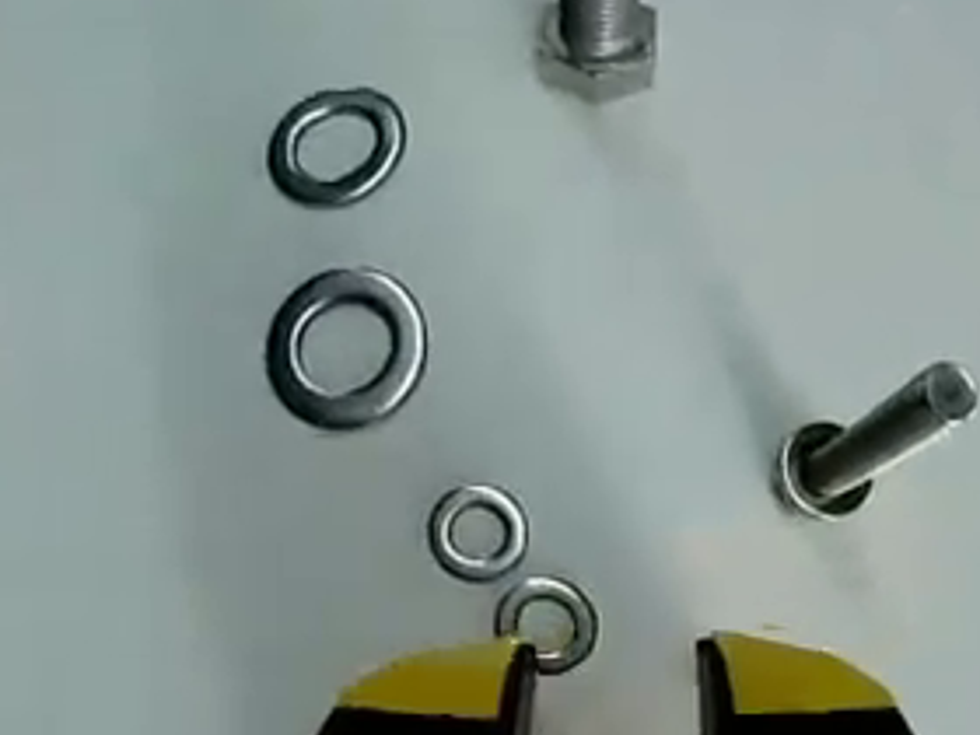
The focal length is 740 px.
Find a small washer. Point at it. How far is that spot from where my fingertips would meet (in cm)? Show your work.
Where the fingertips would meet: pixel (646, 618), depth ≈ 12.8 cm
Small washer: pixel (474, 498), depth ≈ 14.1 cm
Forward = object depth - fingertip depth = 14.1 - 12.8 = 1.3 cm
Right of the fingertips ≈ -3.3 cm
Down from the fingertips ≈ -2.0 cm
Straight-line distance = √(forward² + right² + down²) = √(1.3² + (-3.3)² + (-2.0)²) = 4.1 cm
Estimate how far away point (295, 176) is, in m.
0.169
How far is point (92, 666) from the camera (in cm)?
12.2
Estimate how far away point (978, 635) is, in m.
0.131
